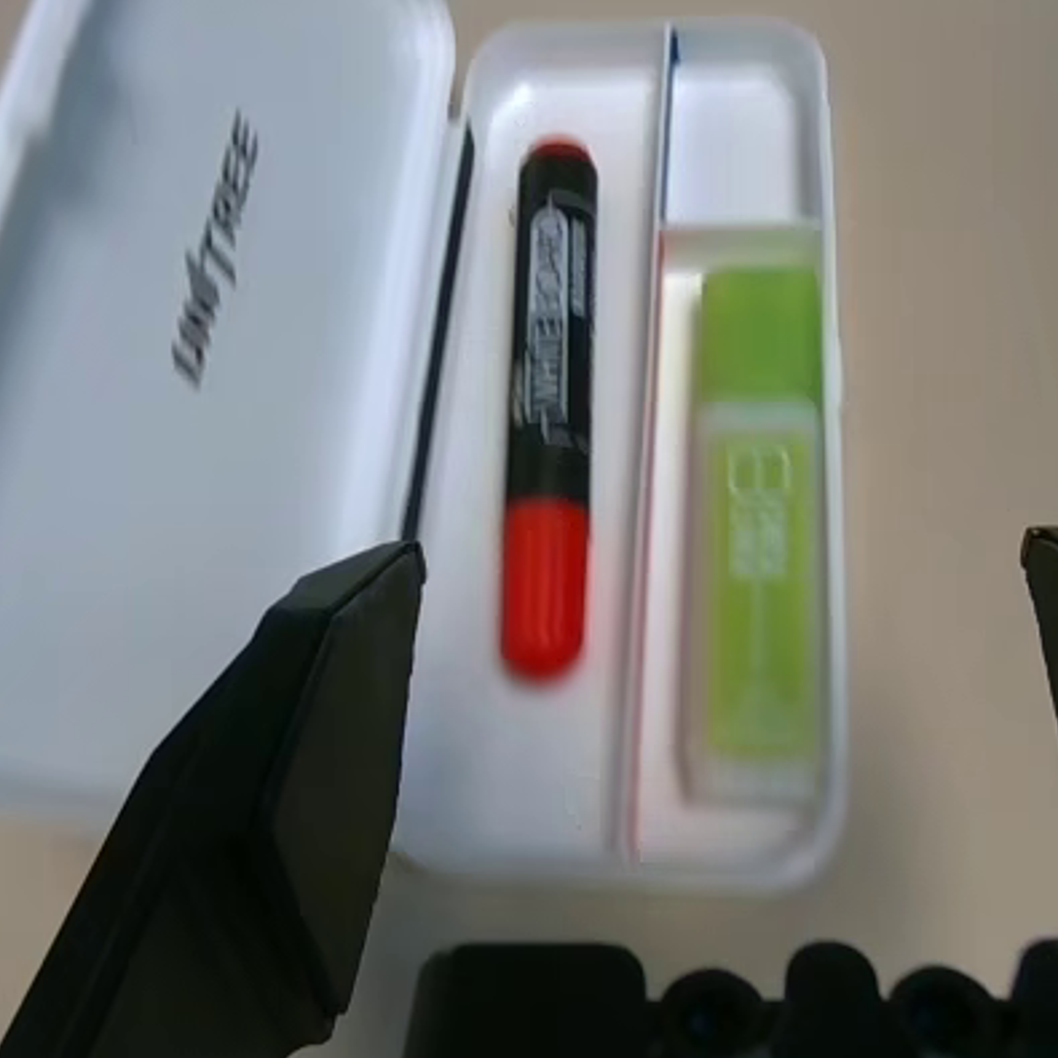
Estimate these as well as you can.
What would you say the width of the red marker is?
0.6 inches

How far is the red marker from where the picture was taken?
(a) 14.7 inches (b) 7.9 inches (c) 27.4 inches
(b) 7.9 inches

